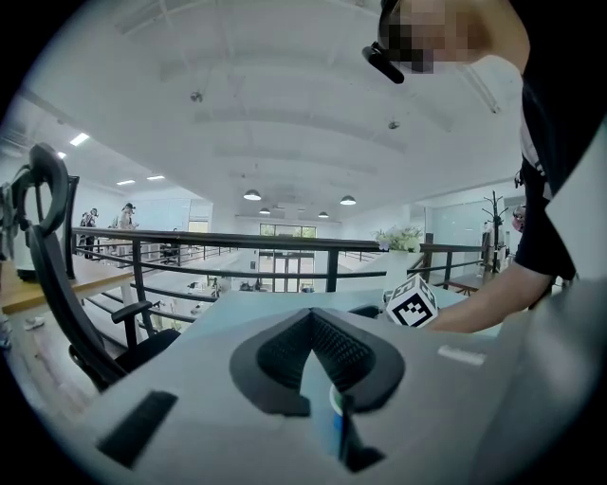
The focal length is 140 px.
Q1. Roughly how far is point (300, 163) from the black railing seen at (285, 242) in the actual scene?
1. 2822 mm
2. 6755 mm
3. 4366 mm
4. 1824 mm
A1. 3. 4366 mm

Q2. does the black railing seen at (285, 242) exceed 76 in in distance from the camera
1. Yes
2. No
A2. 2. No

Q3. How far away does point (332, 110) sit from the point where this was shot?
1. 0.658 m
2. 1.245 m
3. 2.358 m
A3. 3. 2.358 m

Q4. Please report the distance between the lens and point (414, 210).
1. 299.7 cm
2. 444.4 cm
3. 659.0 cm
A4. 2. 444.4 cm

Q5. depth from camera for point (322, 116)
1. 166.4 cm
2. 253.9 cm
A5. 2. 253.9 cm

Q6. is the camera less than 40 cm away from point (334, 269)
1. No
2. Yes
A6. 1. No

